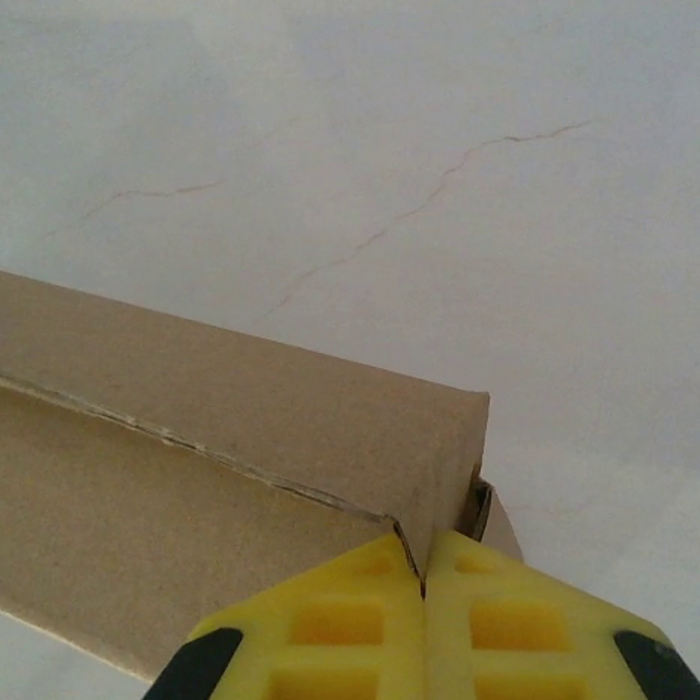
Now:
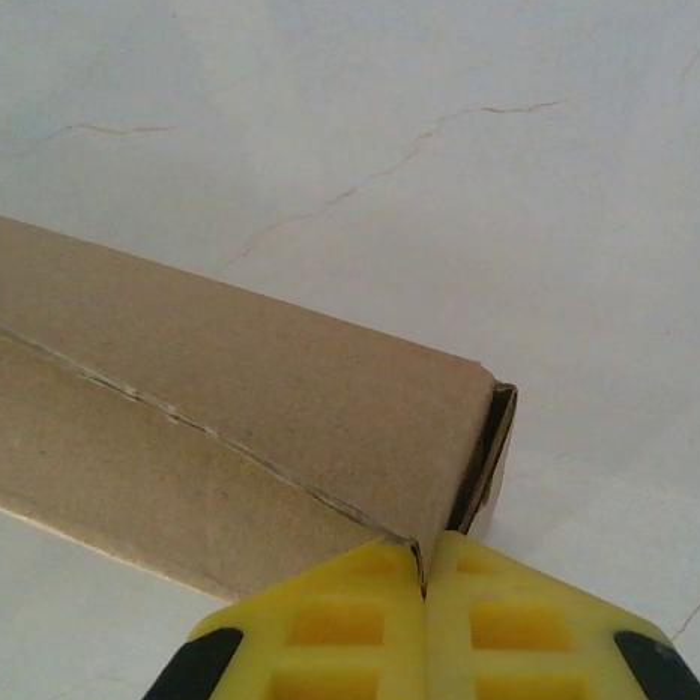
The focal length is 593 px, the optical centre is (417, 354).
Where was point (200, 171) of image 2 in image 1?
[237, 226]
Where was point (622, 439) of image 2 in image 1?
[668, 468]
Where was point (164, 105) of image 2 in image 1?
[201, 165]
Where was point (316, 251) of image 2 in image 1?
[350, 295]
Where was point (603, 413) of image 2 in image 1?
[646, 442]
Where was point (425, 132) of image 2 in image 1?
[450, 168]
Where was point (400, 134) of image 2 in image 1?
[425, 172]
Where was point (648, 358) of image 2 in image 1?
[690, 381]
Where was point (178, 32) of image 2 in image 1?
[210, 93]
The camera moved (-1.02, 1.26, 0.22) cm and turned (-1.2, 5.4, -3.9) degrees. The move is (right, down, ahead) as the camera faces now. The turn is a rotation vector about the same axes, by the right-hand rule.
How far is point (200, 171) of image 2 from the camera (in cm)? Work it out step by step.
Same point in image 1: (237, 226)
Lens distortion: small
Without the rotation = (237, 226) rotated by (1.2, -5.4, 3.9) degrees = (183, 194)
Parallax in y = 194 - 171 = 23 px
Pixels from centre = 194 - 354 = -160 px
Depth = (focal length · move down - pixels from centre · move ahead) / parallax = (593 · 1.26 - (-160) · 0.22) / 23 = (747.18 - (-35.2)) / 23 = 782.38 / 23 = 34.0 cm
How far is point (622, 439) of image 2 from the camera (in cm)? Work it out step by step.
Same point in image 1: (668, 468)
Lens distortion: small
Without the rotation = (668, 468) rotated by (1.2, -5.4, 3.9) degrees = (596, 466)
Parallax in y = 466 - 439 = 27 px
Pixels from centre = 466 - 354 = 112 px
Depth = (focal length · move down - pixels from centre · move ahead) / parallax = (593 · 1.26 - 112 · 0.22) / 27 = (747.18 - 24.64) / 27 = 722.54 / 27 = 26.8 cm
